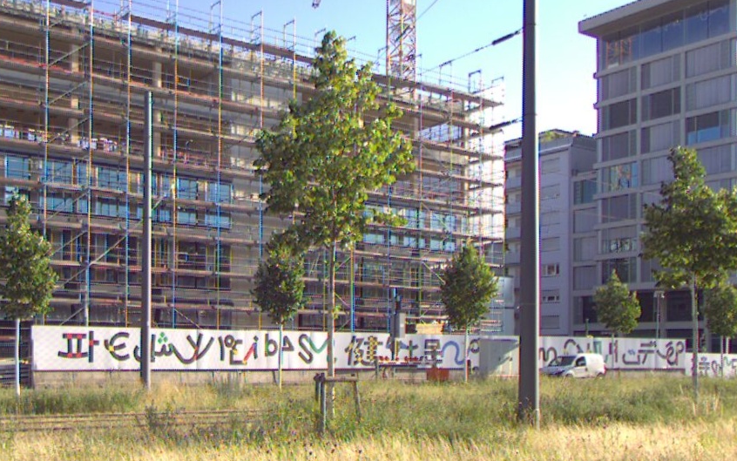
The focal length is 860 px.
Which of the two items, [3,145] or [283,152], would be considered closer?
[283,152]

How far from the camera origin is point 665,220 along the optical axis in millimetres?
19754

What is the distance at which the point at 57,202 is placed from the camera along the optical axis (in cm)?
4653

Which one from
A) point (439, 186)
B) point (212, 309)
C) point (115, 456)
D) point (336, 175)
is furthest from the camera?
point (439, 186)

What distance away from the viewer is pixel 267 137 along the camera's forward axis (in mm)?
12992

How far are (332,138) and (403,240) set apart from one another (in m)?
51.0

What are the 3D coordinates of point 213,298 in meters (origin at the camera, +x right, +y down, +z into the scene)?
(-9.29, 3.85, 50.91)

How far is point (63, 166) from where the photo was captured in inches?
1868

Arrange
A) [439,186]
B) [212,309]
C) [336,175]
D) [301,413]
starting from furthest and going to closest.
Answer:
[439,186] > [212,309] > [336,175] > [301,413]

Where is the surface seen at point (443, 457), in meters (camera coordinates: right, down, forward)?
(0.81, 2.39, 9.49)

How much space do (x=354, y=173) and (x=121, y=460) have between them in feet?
18.5

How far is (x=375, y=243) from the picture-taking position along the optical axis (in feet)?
206

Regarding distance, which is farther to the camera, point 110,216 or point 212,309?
point 212,309

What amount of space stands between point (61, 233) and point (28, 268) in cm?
2118

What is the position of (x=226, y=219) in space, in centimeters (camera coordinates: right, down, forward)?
(-903, -73, 5416)

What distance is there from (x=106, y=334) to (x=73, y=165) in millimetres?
11703

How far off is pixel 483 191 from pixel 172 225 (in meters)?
29.1

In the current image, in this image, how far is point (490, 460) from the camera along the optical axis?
29.7 feet

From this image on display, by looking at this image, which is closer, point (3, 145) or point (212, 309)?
point (3, 145)

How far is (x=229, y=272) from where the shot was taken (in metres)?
54.1

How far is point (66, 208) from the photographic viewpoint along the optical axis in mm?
46875

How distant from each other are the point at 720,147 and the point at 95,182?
6239 centimetres

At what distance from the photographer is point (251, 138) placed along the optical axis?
13.7 meters
